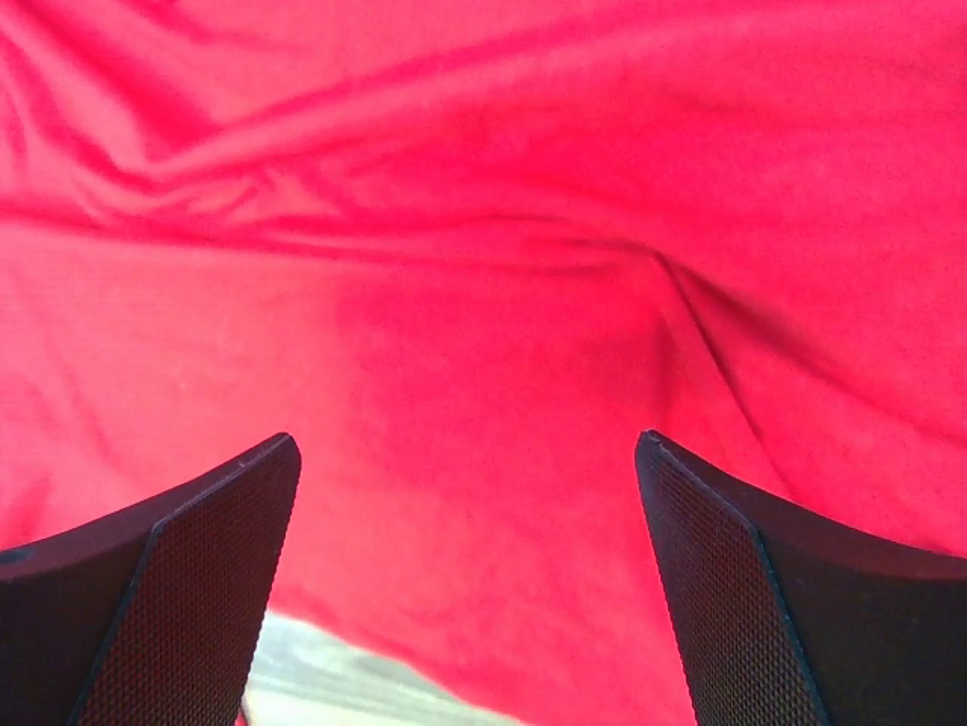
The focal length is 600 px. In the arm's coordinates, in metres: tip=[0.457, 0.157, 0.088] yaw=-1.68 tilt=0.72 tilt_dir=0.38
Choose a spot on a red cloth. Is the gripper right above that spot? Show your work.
Red cloth: at (461, 245)
Where the gripper would land: (543, 376)
Offset right in the picture ~ -0.029 m
Offset up in the picture ~ 0.045 m
Picture right, in the arm's axes = (cos(yaw), sin(yaw)) = (cos(-1.68), sin(-1.68)) = (-0.109, -0.994)
Picture up, in the arm's axes = (-sin(yaw), cos(yaw)) = (0.994, -0.109)
Move = offset right * picture right + offset up * picture up = -0.029 * (-0.109, -0.994) + 0.045 * (0.994, -0.109) = (0.048, 0.024) m
Goal = tip + move = (0.457, 0.157) + (0.048, 0.024) = (0.505, 0.181) m
Distance to move = sqrt(0.048**2 + 0.024**2) = 0.054 m
Lined up (within 0.02 m)? 0.054 >= 0.02, so no
